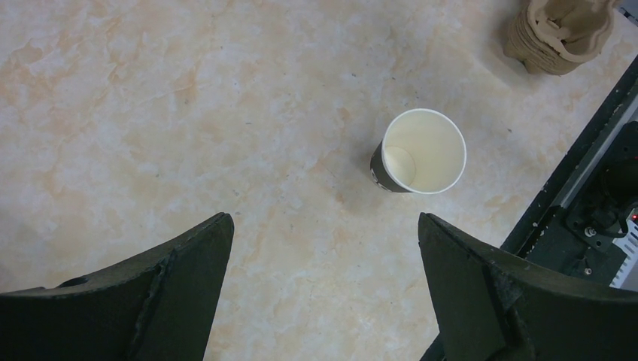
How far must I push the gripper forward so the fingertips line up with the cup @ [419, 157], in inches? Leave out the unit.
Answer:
8.3
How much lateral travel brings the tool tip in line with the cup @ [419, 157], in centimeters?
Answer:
12.2 to the right
